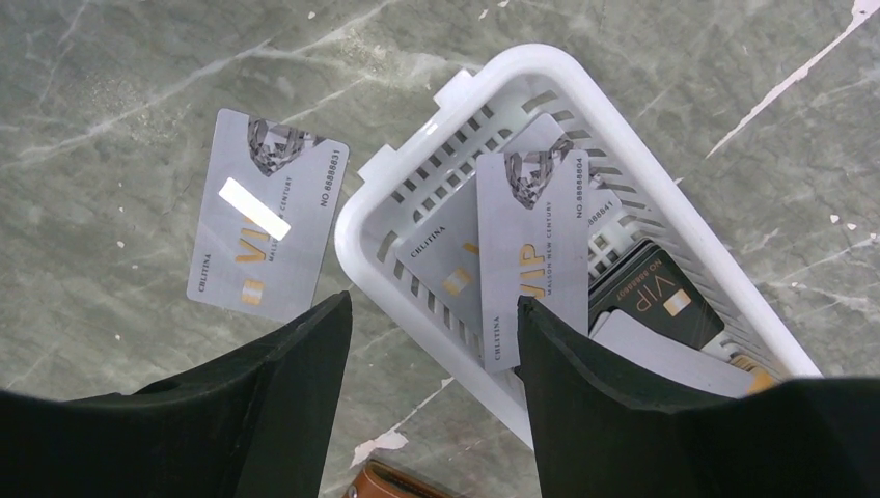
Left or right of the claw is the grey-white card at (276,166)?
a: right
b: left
b
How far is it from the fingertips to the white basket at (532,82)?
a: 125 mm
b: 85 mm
b
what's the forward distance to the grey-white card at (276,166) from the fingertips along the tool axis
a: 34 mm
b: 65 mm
b
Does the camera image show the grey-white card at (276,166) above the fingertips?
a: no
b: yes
b
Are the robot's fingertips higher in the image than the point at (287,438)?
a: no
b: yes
b
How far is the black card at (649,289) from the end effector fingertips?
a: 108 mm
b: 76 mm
a
